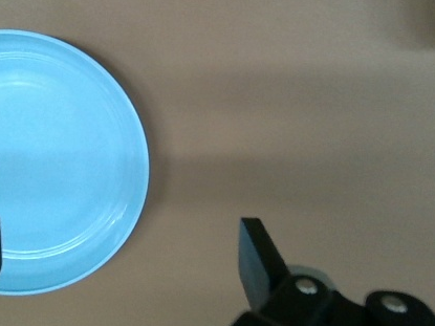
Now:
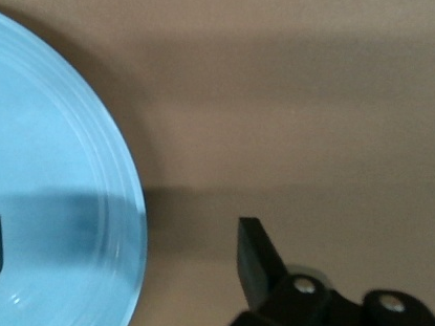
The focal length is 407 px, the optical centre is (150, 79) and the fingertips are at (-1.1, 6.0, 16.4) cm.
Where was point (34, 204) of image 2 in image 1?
[82, 158]
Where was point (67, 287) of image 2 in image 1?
[99, 207]
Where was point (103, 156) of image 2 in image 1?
[127, 133]
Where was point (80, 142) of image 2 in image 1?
[114, 124]
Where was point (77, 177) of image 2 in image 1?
[110, 144]
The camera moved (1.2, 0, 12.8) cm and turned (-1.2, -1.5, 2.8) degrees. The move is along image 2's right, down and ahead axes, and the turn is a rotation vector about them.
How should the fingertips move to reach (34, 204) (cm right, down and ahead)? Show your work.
Same point in image 1: (82, 158)
Lens distortion: small
With the camera's turn undone = (82, 158) rotated by (1.2, 1.5, -2.8) degrees = (97, 152)
Disparity in x = 97 - 34 = 63 px
Pixels from centre = 97 - 150 = -53 px
Depth = (focal length · move right - pixels from centre · move ahead) / disparity = (407 · 1.2 - (-53) · 12.8) / 63 = (488.4 - (-678.4)) / 63 = 1166.8 / 63 = 18.5 cm
Right of the camera = (x - centre x) · depth / focal length = (34 - 150) · 18.5 / 407 = -5.3 cm
Down from the camera = (y - centre y) · depth / focal length = (204 - 79) · 18.5 / 407 = 5.7 cm
Offset = (right, down, depth) - fingertips = (-5.3, 5.7, 18.5) - (-1.1, 6.0, 16.4) = (-4.2, -0.3, 2.1) cm
Is that point where the fingertips would close? no
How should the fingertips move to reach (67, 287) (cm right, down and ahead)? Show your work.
Same point in image 1: (99, 207)
Lens distortion: small
With the camera's turn undone = (99, 207) rotated by (1.2, 1.5, -2.8) degrees = (116, 199)
Disparity in y = 199 - 287 = -88 px
Pixels from centre = 199 - 79 = 120 px
Depth = (focal length · move down - pixels from centre · move ahead) / disparity = (407 · 0 - 120 · 12.8) / (-88) = (0 - 1536) / (-88) = -1536 / (-88) = 17.5 cm
Right of the camera ≈ -3.6 cm
Down from the camera ≈ 9.1 cm
Offset = (right, down, depth) - fingertips = (-3.6, 9.1, 17.5) - (-1.1, 6.0, 16.4) = (-2.5, 3.1, 1.1) cm
Is that point where the fingertips would close? no
